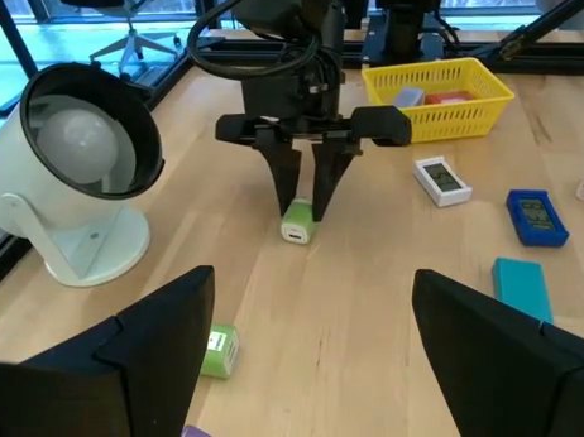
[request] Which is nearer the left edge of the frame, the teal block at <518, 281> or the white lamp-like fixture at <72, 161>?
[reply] The white lamp-like fixture.
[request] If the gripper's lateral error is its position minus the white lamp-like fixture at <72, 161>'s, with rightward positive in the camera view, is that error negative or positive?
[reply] Positive.
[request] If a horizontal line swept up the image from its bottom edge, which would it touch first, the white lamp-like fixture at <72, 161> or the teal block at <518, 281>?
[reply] The teal block.
